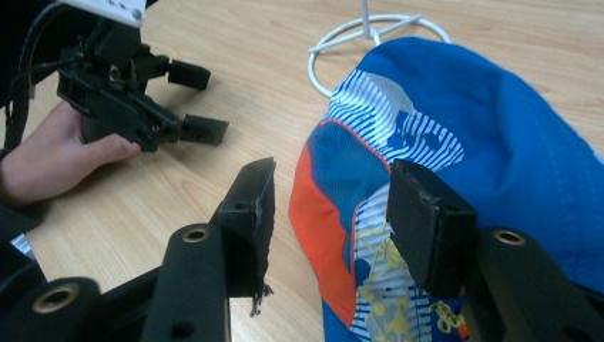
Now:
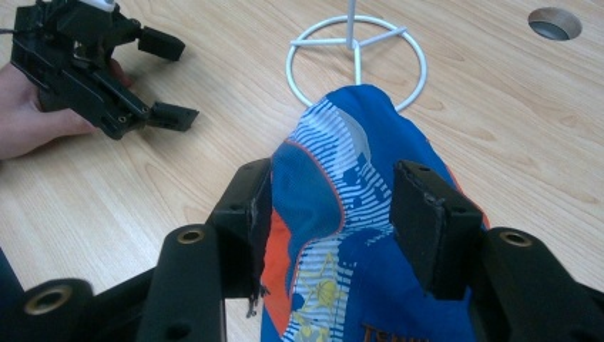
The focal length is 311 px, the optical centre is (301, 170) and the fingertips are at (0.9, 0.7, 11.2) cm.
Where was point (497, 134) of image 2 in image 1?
[552, 85]
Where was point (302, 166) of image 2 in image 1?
[341, 141]
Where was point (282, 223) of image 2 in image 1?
[329, 202]
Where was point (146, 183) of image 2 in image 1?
[183, 199]
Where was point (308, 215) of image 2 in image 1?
[356, 185]
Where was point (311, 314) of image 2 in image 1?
[381, 282]
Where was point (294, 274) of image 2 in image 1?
[351, 238]
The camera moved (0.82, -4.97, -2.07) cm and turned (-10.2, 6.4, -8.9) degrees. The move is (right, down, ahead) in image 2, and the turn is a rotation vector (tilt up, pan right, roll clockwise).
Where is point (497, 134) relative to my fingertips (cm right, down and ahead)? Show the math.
In image 1: (552, 85)
Lens distortion: small
Corrected for the turn = (552, 85) rotated by (10.2, -6.4, 8.9) degrees = (524, 69)
Shift in y = 69 - 134 = -65 px
Pixels from centre = 69 - 170 = -101 px
Depth = (focal length * move down - pixels from centre * move ahead) / shift = (311 * (-4.97) - (-101) * (-2.07)) / (-65) = (-1545.67 - 209.07) / (-65) = -1754.74 / (-65) = 27.0 cm
Right of the camera: about 17.2 cm
Down from the camera: about -3.2 cm
Offset = (right, down, depth) - fingertips = (17.2, -3.2, 27.0) - (0.9, 0.7, 11.2) = (16.3, -3.9, 15.8) cm
Between the fingers? no
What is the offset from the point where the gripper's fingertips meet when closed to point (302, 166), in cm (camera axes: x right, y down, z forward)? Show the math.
In image 1: (341, 141)
Lens distortion: small
Corrected for the turn = (341, 141) rotated by (10.2, -6.4, 8.9) degrees = (315, 88)
Shift in y = 88 - 166 = -78 px
Pixels from centre = 88 - 170 = -82 px
Depth = (focal length * move down - pixels from centre * move ahead) / shift = (311 * (-4.97) - (-82) * (-2.07)) / (-78) = (-1545.67 - 169.74) / (-78) = -1715.41 / (-78) = 22.0 cm
Right of the camera = (x - centre x) * depth / focal length = (302 - 301) * 22.0 / 311 = 0.1 cm
Down from the camera = (y - centre y) * depth / focal length = (166 - 170) * 22.0 / 311 = -0.3 cm
Offset = (right, down, depth) - fingertips = (0.1, -0.3, 22.0) - (0.9, 0.7, 11.2) = (-0.8, -1.0, 10.8) cm
Between the fingers? no
